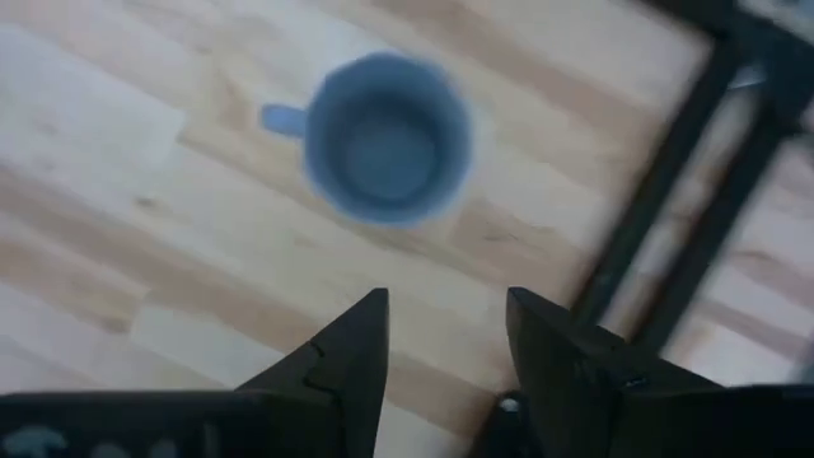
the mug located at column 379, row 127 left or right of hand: left
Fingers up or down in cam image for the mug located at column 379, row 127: up
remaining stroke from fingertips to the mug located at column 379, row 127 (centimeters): 21.1
